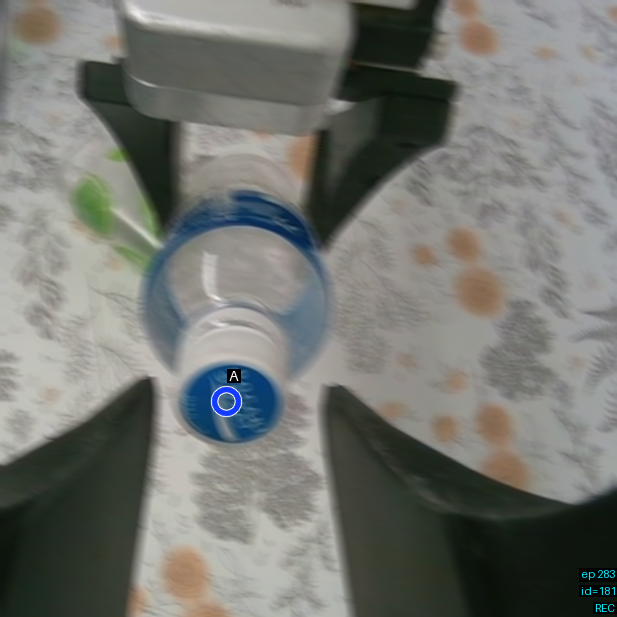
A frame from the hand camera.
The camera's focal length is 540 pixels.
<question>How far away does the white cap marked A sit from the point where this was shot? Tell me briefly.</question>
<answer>Close to 136 mm.</answer>
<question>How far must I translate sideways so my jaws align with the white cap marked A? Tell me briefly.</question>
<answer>Estimate: 3 mm to the left.</answer>
